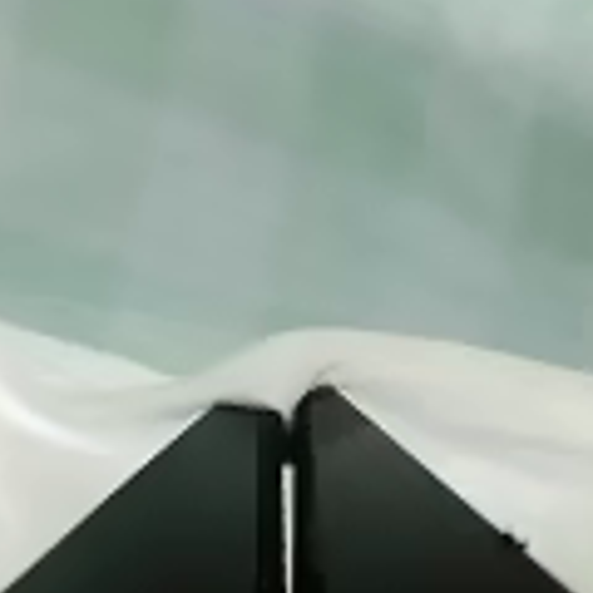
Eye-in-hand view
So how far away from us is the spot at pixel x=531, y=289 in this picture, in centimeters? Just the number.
35.4

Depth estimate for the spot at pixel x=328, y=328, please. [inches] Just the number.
12.2

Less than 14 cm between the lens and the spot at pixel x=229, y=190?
no

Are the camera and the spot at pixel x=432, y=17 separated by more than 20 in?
no

